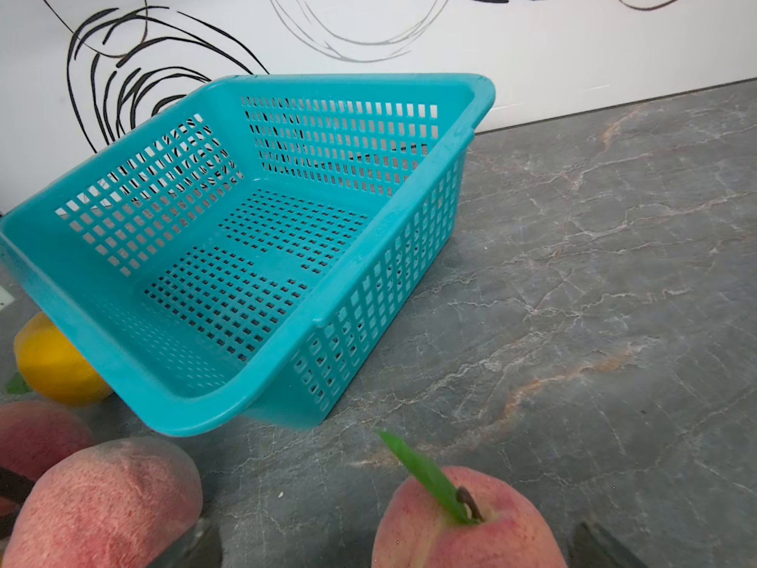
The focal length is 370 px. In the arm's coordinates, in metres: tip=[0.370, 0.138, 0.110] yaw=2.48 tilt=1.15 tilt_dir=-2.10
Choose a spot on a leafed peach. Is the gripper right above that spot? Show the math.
Leafed peach: pixel (473, 563)
Where the gripper would land: (435, 525)
Offset right in the picture ≈ 0.012 m
Offset up in the picture ≈ -0.011 m
Picture right, in the arm's axes = (cos(yaw), sin(yaw)) = (cos(2.48), sin(2.48)) = (-0.789, 0.614)
Picture up, in the arm's axes = (-sin(yaw), cos(yaw)) = (-0.614, -0.789)
Move = offset right × picture right + offset up × picture up = 0.012 × (-0.789, 0.614) + (-0.011) × (-0.614, -0.789) = (-0.003, 0.016) m
Target = tip + move = (0.370, 0.138) + (-0.003, 0.016) = (0.367, 0.154) m
Length of the move = √((-0.003)² + 0.016²) = 0.016 m
Lined up (within 0.02 m)? 0.016 < 0.02, so yes
